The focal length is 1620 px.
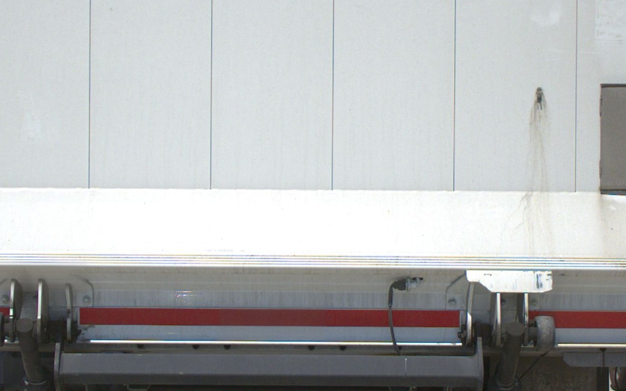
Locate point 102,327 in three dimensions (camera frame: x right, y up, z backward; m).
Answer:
(-0.60, -0.38, -4.62)

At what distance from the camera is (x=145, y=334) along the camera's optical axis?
4661 mm

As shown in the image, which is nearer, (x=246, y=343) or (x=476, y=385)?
(x=246, y=343)

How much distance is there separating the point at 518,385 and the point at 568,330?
1.16 metres

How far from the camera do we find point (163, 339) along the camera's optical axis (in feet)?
15.2

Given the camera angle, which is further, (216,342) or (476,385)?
(476,385)

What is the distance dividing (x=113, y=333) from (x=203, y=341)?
261 mm

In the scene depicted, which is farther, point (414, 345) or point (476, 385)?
point (476, 385)

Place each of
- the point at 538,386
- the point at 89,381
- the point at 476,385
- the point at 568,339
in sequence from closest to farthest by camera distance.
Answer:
the point at 568,339 → the point at 538,386 → the point at 476,385 → the point at 89,381

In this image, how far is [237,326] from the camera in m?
4.64

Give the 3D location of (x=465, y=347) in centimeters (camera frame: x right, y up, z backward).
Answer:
(44, -44, -473)

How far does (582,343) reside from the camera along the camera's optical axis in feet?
15.3

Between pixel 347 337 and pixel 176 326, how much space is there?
0.49m

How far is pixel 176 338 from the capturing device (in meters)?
4.63

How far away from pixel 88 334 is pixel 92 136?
24.4 inches

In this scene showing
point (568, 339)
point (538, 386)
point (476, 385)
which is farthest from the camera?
point (476, 385)

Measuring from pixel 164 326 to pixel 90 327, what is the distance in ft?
0.69

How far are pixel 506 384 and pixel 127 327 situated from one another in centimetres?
175

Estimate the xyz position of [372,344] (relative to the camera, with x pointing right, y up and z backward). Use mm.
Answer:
(169, -422, -4629)

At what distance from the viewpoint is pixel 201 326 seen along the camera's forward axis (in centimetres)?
463

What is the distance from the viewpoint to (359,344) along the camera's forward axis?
15.2ft

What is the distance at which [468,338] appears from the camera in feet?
15.5

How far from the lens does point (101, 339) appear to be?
462cm
